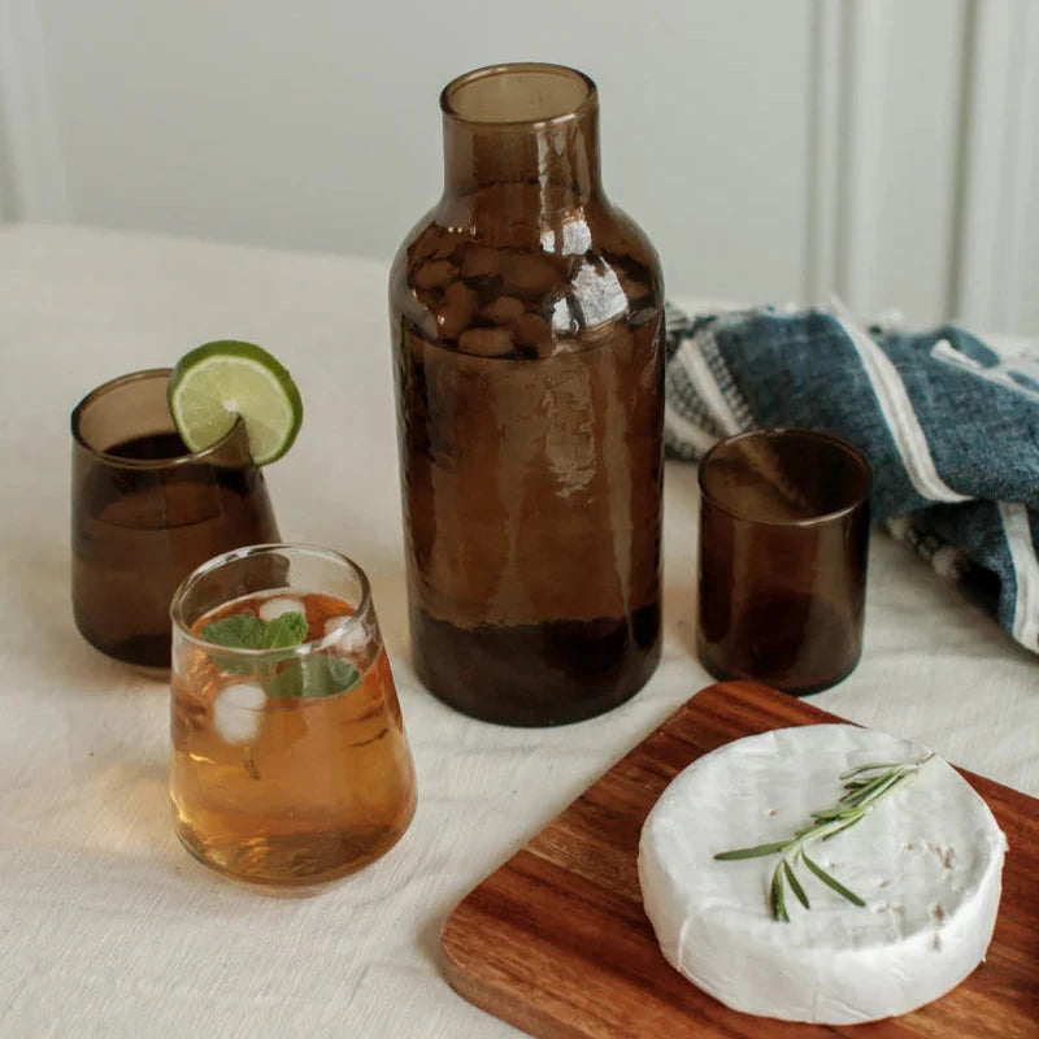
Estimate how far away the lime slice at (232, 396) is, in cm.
88.5
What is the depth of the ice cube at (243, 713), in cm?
73.8
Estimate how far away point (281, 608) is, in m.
0.792
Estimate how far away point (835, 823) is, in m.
0.729
